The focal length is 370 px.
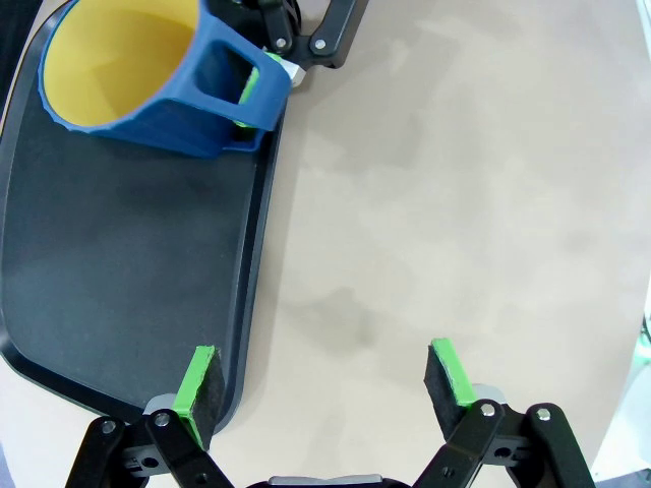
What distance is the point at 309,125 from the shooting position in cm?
22.6

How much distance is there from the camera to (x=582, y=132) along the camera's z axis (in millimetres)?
214

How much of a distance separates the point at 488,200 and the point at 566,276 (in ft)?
0.262

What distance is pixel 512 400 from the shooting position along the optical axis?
0.736ft

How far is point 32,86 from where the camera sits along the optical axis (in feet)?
0.766

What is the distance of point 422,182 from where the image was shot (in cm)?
22.3

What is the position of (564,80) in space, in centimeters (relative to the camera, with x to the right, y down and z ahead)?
(17.8, -12.6, 21.3)

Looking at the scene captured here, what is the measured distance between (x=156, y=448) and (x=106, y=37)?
6.98 inches

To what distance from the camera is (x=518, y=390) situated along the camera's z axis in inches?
8.81

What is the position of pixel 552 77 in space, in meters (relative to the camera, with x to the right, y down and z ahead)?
(0.167, -0.127, 0.214)

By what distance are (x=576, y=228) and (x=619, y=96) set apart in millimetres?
126

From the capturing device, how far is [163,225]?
0.230 metres

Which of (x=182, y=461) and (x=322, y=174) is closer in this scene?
(x=182, y=461)

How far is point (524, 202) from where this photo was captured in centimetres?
21.9

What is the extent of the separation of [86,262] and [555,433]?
0.290 m

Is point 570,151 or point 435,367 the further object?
point 570,151

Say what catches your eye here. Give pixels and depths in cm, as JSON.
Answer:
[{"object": "mug", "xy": [132, 70], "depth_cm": 15.4}]
